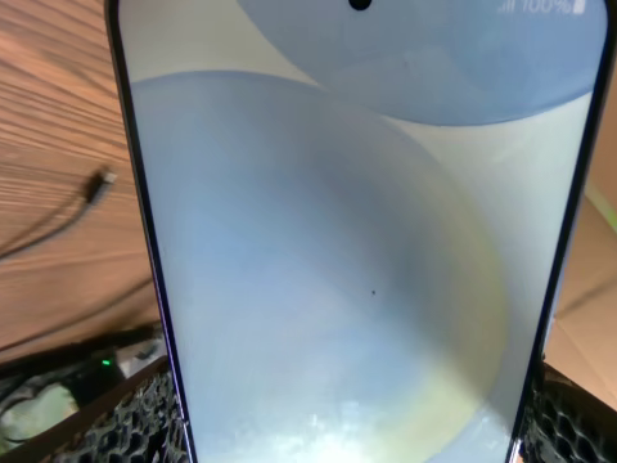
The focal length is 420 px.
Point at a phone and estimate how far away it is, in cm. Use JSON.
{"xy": [363, 130], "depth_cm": 6.9}
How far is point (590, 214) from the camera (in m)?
0.925
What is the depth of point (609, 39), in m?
0.062
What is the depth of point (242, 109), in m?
0.067
